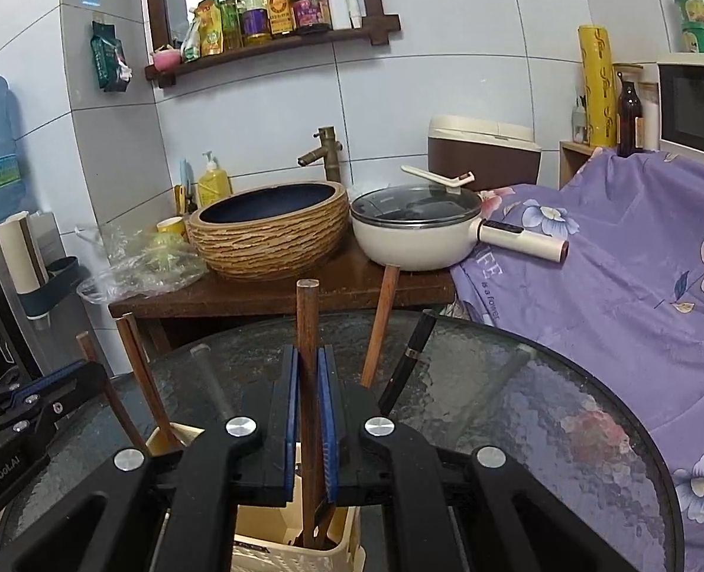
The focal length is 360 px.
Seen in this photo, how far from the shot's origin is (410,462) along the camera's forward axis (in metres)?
0.070

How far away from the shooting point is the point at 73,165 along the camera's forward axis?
0.645 meters

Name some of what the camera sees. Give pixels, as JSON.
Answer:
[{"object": "purple floral cloth", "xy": [619, 259]}]

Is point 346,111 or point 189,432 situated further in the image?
point 346,111

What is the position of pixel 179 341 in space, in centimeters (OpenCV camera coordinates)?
(-43.6, 15.0, 85.2)

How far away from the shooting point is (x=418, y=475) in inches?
2.61

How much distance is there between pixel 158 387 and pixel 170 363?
0.204 ft

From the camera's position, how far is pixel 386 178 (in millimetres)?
1056

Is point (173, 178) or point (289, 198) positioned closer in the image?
point (289, 198)

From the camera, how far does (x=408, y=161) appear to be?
1.032 m

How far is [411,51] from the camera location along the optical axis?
88.0 cm

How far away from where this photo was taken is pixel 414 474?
0.220 ft

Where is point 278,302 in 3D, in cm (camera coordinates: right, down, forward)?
(-14.5, 3.3, 70.7)

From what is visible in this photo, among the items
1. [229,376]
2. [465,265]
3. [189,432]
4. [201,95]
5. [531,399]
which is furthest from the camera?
[201,95]

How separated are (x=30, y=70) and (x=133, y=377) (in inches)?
32.33

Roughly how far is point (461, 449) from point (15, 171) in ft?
3.556

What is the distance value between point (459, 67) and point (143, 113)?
3.161 ft

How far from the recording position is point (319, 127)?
2.999 feet
